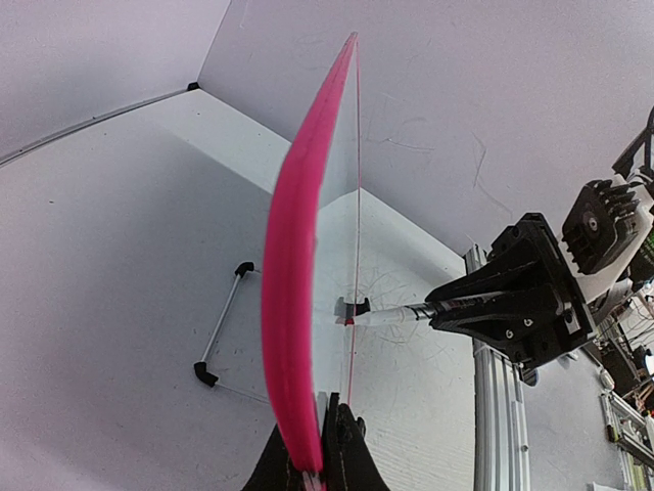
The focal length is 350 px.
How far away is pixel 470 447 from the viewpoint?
1.207 ft

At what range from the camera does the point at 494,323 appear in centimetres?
20.9

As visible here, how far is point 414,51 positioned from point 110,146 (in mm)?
564

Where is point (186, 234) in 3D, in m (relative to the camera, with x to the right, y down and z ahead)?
(-0.160, -0.006, 0.402)

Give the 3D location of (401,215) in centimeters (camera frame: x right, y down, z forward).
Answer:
(17.7, -5.1, 73.2)

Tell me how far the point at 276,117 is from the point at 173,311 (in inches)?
21.07

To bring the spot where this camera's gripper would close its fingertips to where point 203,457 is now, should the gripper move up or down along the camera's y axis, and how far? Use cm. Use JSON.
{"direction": "down", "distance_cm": 12.7}

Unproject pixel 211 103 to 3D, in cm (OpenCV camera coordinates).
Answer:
(-22.7, -28.6, 67.5)

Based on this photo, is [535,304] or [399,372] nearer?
[535,304]

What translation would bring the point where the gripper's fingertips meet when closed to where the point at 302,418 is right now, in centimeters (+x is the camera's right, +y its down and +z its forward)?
(-0.3, -2.2, -4.1)

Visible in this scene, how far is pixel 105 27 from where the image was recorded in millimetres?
385

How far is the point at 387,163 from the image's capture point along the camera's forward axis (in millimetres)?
721

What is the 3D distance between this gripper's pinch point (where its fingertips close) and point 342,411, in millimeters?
13

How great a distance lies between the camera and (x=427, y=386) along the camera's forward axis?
41.4cm

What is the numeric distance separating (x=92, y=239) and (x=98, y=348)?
0.129 metres

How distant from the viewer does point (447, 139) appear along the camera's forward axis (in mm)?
662

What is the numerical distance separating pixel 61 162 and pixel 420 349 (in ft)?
1.825

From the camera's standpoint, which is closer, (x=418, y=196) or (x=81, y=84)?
(x=81, y=84)

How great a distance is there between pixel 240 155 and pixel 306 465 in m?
0.577

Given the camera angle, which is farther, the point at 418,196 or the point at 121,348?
the point at 418,196

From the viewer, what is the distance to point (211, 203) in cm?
46.4

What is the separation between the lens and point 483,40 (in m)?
0.542

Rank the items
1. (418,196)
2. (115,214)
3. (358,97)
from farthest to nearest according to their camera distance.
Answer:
(418,196)
(358,97)
(115,214)

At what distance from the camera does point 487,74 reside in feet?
1.879

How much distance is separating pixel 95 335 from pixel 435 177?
2.200ft

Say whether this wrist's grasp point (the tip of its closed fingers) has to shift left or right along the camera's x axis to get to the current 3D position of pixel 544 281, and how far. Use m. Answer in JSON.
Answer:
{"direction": "right", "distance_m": 0.144}

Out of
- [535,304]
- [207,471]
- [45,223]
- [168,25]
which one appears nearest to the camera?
[535,304]
